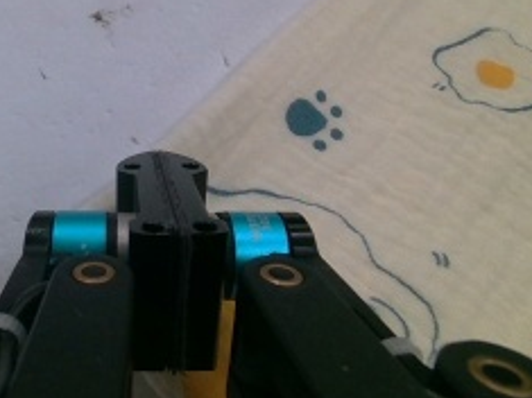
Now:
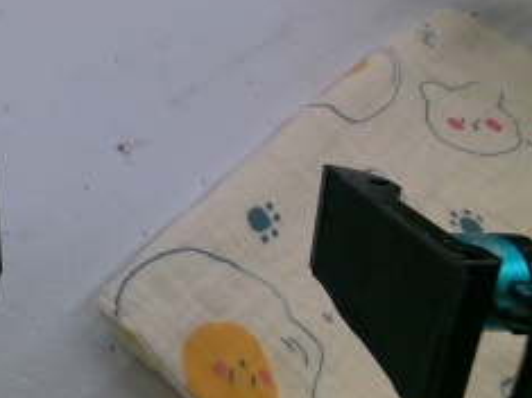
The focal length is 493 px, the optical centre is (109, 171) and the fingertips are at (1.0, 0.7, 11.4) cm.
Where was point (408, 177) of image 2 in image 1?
out of view
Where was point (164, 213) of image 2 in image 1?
[165, 108]
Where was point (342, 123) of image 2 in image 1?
out of view
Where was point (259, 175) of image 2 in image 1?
[308, 47]
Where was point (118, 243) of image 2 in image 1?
[94, 155]
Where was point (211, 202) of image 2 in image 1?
[236, 92]
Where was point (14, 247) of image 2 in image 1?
out of view
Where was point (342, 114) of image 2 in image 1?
out of view
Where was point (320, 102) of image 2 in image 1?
out of view
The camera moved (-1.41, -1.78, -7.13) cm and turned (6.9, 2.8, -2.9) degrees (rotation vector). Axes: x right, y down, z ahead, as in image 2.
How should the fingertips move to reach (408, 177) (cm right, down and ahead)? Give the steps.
In image 1: out of view, so can't triangulate
Estimated depth ~ 23.1 cm
Right of the camera ~ 14.2 cm
Down from the camera ~ 0.3 cm
Offset = (right, down, depth) - fingertips = (14.2, 0.3, 23.1) - (1.0, 0.7, 11.4) = (13.2, -0.4, 11.7) cm
Would closing now pinch that exact spot? no
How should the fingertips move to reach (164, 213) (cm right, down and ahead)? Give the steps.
In image 1: (165, 108)
Lens distortion: small
With the camera's turn undone = (165, 108) rotated by (-6.9, -2.8, 2.9) degrees = (142, 170)
Disparity in y = 170 - 213 = -43 px
Pixels from centre = 170 - 171 = -1 px
Depth = (focal length * move down - pixels from centre * move ahead) / disparity = (493 * (-1.78) - (-1) * (-7.13)) / (-43) = (-877.54 - 7.13) / (-43) = -884.67 / (-43) = 20.6 cm
Right of the camera = (x - centre x) * depth / focal length = (164 - 109) * 20.6 / 493 = 2.3 cm
Down from the camera = (y - centre y) * depth / focal length = (213 - 171) * 20.6 / 493 = 1.8 cm
Offset = (right, down, depth) - fingertips = (2.3, 1.8, 20.6) - (1.0, 0.7, 11.4) = (1.3, 1.1, 9.2) cm
Would closing now pinch that exact spot? no
